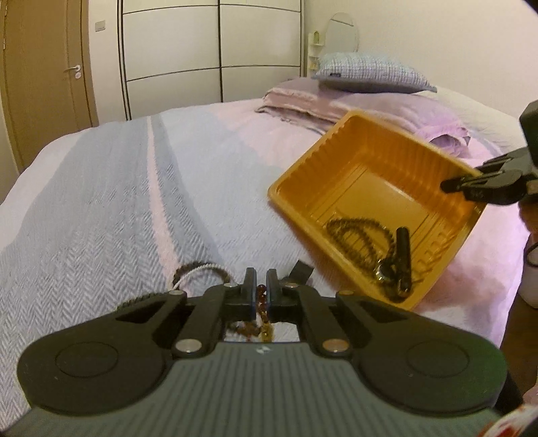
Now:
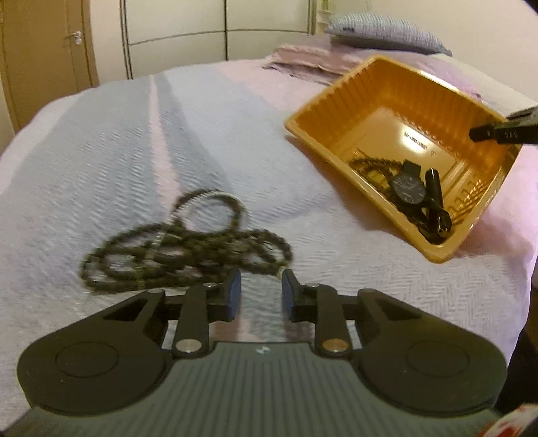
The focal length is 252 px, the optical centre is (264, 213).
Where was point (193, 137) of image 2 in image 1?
[187, 201]
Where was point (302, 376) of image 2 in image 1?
on the gripper
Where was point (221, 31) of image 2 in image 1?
[216, 68]
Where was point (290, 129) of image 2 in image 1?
[271, 197]
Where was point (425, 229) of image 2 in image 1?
[391, 286]
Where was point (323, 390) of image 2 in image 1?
on the gripper
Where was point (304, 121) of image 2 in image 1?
[284, 188]
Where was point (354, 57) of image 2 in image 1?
[340, 103]
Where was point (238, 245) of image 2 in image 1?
hidden
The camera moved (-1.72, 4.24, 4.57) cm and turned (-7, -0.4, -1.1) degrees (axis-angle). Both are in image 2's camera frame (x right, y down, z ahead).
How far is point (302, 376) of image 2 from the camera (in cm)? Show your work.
Match in image 1: it moves with the camera, so can't triangulate
Estimated depth ≈ 5.0 cm
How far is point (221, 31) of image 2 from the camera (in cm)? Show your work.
Match in image 1: (216, 68)
Lens distortion: too large to triangulate
Estimated depth ≈ 173.6 cm
